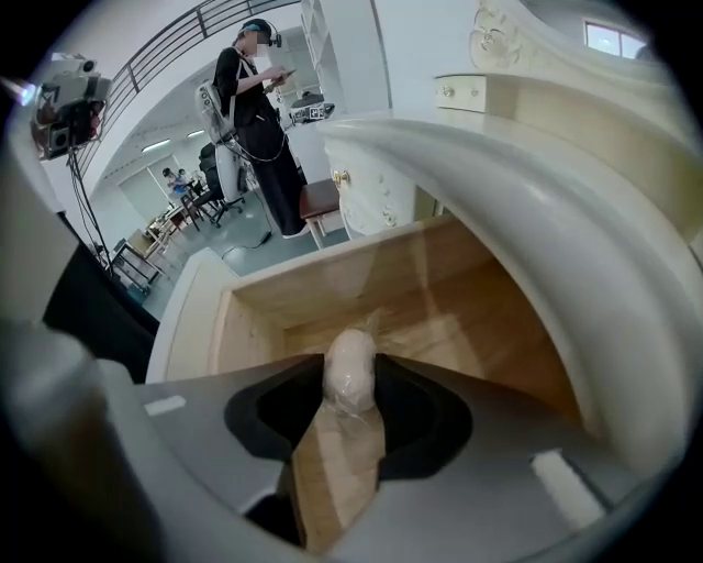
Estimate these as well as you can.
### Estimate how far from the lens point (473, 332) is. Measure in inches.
5.0 inches

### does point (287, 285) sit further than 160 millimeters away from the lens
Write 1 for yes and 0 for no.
0

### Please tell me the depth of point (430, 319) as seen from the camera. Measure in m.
0.144 meters

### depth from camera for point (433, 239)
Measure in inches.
4.5 inches

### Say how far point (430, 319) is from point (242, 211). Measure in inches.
107.7 inches

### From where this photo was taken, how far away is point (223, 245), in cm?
163.3 centimeters

